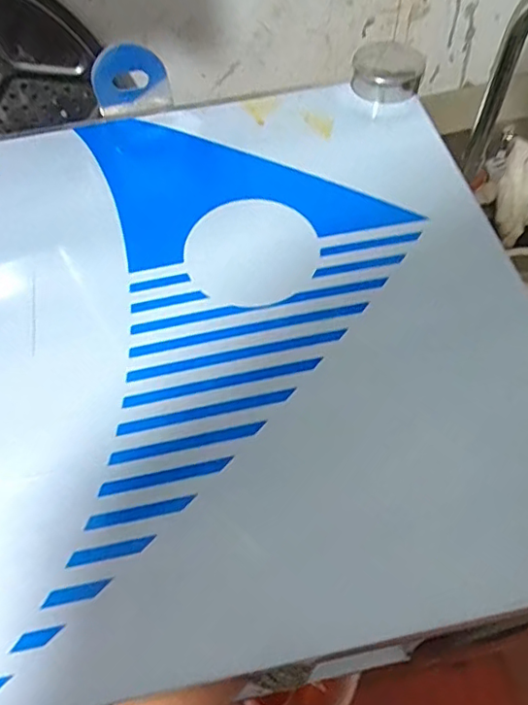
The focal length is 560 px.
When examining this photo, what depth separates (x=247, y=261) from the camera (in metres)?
0.251

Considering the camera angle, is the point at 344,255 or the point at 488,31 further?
the point at 488,31

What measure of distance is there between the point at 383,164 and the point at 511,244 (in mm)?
600

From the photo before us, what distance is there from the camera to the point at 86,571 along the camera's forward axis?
0.615 feet

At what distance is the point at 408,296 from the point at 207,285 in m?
0.085

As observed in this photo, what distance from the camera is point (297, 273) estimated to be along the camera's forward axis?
24.7 cm

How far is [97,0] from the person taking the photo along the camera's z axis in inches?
22.01

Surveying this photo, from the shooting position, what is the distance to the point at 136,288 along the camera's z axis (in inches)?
9.69

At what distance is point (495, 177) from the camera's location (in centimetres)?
78.0

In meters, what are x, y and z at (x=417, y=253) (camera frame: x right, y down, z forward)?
(0.068, -0.044, 0.250)

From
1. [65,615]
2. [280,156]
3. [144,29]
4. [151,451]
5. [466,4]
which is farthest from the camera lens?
[466,4]

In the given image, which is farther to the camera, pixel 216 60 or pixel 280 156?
pixel 216 60

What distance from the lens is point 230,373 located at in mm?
223

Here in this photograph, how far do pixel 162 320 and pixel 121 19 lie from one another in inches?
19.39

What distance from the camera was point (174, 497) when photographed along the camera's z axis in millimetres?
198

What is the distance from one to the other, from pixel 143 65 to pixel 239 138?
6.7cm

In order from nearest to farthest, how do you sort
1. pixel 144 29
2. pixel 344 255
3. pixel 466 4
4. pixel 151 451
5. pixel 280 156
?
pixel 151 451
pixel 344 255
pixel 280 156
pixel 144 29
pixel 466 4

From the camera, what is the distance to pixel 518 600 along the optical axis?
6.95 inches

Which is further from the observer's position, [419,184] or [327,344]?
[419,184]

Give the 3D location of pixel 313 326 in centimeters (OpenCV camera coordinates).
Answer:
(2.0, -1.1, 23.2)

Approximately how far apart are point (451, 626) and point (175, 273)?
0.563 feet

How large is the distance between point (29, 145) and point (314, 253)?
17.0cm

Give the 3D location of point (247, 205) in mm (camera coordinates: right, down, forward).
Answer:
(-8, -69, 264)
